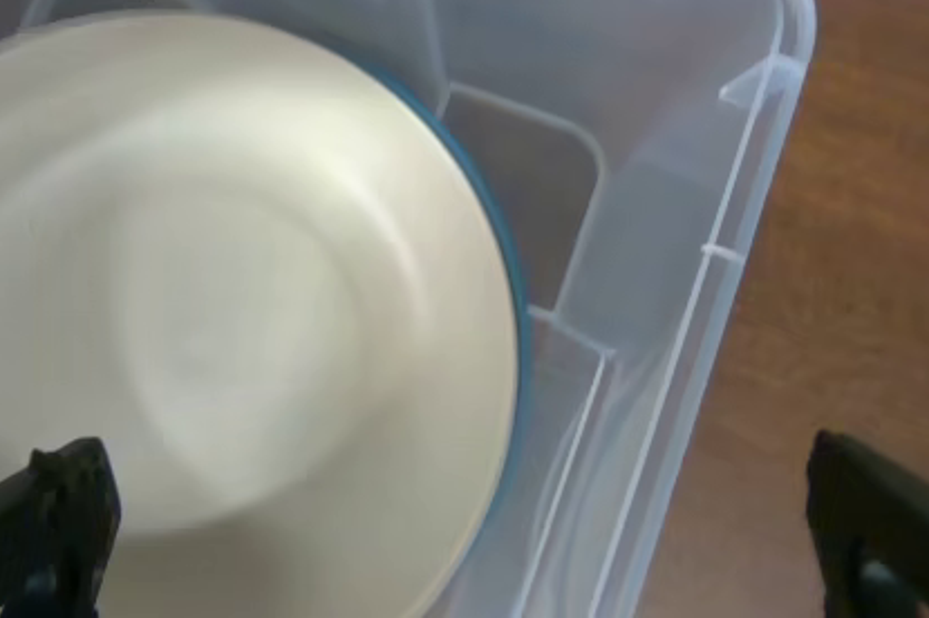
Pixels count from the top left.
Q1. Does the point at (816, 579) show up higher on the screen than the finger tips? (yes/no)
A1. no

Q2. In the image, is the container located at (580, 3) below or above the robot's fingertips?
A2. above

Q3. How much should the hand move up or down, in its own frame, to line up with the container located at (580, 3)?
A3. up 4.0 centimeters

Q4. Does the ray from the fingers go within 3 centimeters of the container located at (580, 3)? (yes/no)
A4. no

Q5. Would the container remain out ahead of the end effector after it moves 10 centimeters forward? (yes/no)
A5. yes

